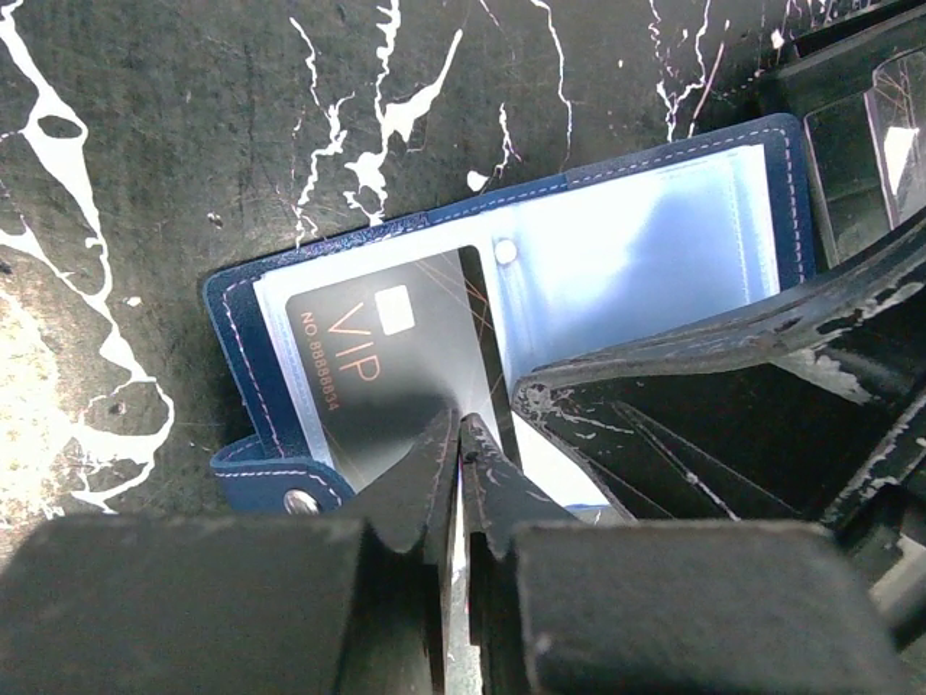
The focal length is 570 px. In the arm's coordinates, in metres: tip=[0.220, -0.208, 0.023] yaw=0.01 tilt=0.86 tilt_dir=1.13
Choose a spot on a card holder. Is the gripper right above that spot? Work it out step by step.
Card holder: pixel (770, 138)
Where the gripper would land: (457, 426)
Offset right in the picture ≈ 0.064 m
Offset up in the picture ≈ 0.074 m
Picture right, in the arm's axes = (cos(yaw), sin(yaw)) = (cos(0.01), sin(0.01)) = (1.000, 0.010)
Picture up, in the arm's axes = (-sin(yaw), cos(yaw)) = (-0.010, 1.000)
Move = offset right × picture right + offset up × picture up = 0.064 × (1.000, 0.010) + 0.074 × (-0.010, 1.000) = (0.063, 0.075) m
Goal = tip + move = (0.220, -0.208) + (0.063, 0.075) = (0.283, -0.133) m
Distance to move = √(0.063² + 0.075²) = 0.098 m
Lined up (within 0.02 m)? 0.098 ≥ 0.02, so no
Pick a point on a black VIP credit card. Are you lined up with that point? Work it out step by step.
Black VIP credit card: pixel (397, 343)
Where the gripper would land: (457, 426)
Offset right in the picture ≈ -0.015 m
Offset up in the picture ≈ 0.022 m
Picture right, in the arm's axes = (cos(yaw), sin(yaw)) = (cos(0.01), sin(0.01)) = (1.000, 0.010)
Picture up, in the arm's axes = (-sin(yaw), cos(yaw)) = (-0.010, 1.000)
Move = offset right × picture right + offset up × picture up = -0.015 × (1.000, 0.010) + 0.022 × (-0.010, 1.000) = (-0.015, 0.022) m
Goal = tip + move = (0.220, -0.208) + (-0.015, 0.022) = (0.205, -0.186) m
Distance to move = √((-0.015)² + 0.022²) = 0.027 m
Lined up (within 0.02 m)? 0.027 ≥ 0.02, so no
